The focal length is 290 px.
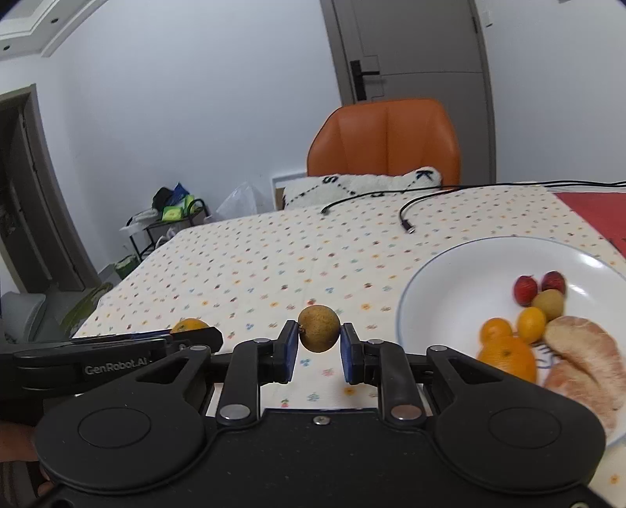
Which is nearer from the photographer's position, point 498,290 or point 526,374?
point 526,374

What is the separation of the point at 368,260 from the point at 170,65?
6.257 ft

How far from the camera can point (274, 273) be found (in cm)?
33.3

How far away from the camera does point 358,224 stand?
0.407 meters

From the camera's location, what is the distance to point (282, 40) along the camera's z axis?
4.221 ft

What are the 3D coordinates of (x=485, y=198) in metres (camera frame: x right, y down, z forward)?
(0.257, -0.093, 0.403)

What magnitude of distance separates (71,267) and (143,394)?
3.064m

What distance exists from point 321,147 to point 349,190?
7.49 inches

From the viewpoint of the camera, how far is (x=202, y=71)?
140.0cm

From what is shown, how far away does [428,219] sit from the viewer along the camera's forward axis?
1.242 feet

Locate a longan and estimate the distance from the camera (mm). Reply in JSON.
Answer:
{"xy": [319, 328], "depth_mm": 129}

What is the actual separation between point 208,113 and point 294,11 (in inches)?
31.91

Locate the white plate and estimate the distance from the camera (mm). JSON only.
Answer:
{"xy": [450, 281], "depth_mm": 219}

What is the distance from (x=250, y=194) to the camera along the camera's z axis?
5.126 ft

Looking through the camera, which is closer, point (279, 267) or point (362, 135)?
point (279, 267)

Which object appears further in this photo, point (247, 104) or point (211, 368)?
point (247, 104)

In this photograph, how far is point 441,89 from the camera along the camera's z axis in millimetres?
1322

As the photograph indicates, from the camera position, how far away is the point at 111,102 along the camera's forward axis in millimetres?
1495

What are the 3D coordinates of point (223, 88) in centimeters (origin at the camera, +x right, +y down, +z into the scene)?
(-58.1, -100.4, 145.4)
